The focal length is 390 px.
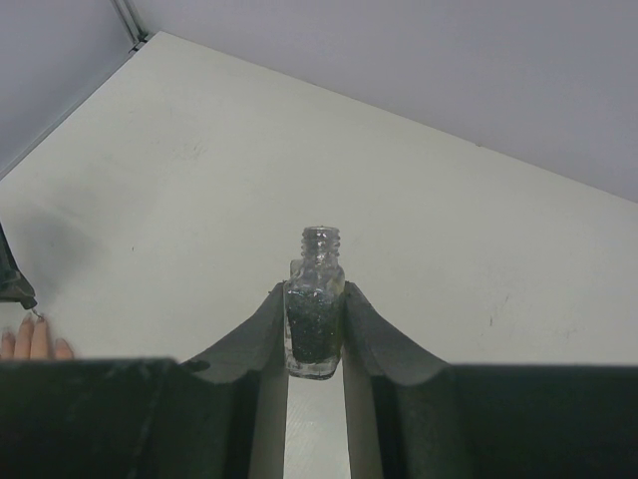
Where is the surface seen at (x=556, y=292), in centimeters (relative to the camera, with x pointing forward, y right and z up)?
(54.5, 33.5, -6.9)

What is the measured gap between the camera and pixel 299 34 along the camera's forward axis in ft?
2.16

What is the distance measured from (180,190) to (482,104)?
500 millimetres

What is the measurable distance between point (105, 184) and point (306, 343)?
2.138 feet

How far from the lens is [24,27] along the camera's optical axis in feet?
2.18

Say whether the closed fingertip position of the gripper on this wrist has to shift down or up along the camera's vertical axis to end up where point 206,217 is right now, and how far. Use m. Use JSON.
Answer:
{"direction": "up", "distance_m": 0.061}

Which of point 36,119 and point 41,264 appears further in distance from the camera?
point 36,119

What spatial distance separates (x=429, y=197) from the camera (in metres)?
0.62

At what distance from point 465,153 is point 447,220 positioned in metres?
0.14

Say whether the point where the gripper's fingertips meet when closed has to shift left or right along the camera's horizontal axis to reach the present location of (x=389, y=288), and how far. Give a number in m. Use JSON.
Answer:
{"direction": "right", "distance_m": 0.099}

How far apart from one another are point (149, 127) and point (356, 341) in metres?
0.73

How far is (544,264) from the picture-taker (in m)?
0.56

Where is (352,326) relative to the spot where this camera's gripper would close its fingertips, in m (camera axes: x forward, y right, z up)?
(-0.050, 0.010, -0.003)

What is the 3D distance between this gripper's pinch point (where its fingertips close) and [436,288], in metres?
0.44

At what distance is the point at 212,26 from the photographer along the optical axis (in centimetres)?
74.0

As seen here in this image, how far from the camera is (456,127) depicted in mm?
661

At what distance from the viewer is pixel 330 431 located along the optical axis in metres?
0.47

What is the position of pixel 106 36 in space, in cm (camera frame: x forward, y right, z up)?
(80.2, -44.7, 43.3)

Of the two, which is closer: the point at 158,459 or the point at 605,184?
the point at 158,459

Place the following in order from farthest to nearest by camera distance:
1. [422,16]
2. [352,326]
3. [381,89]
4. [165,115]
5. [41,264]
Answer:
[165,115]
[381,89]
[41,264]
[422,16]
[352,326]

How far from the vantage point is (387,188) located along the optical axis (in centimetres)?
63.0

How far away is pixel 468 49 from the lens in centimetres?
54.0

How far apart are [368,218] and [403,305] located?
14.8 cm

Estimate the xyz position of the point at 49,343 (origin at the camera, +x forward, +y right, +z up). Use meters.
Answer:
(0.518, -0.365, -0.134)

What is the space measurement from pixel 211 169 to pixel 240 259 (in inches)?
7.12

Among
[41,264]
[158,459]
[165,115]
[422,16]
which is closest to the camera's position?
[158,459]

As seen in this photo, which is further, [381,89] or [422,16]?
[381,89]
